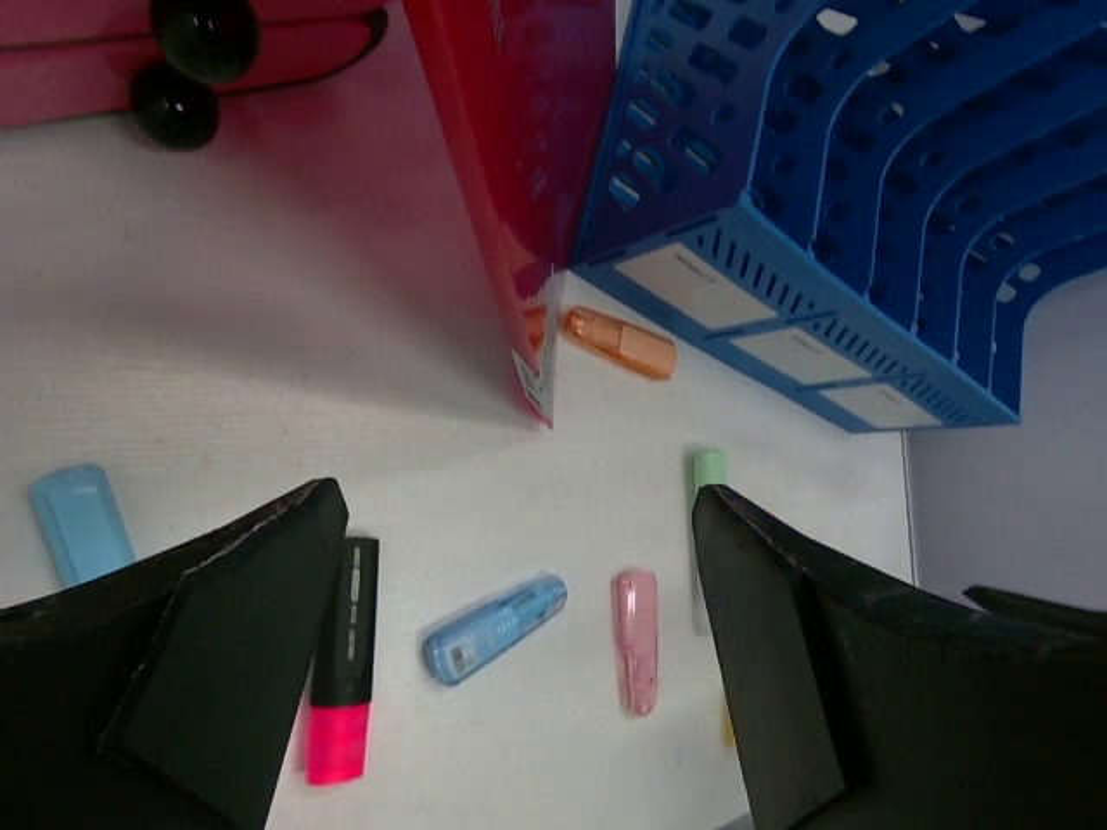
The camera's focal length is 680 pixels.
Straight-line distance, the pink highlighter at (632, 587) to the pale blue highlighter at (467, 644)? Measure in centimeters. 11.4
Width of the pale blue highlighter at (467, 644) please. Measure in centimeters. 2.6
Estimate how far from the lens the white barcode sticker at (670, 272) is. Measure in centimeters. 37.3
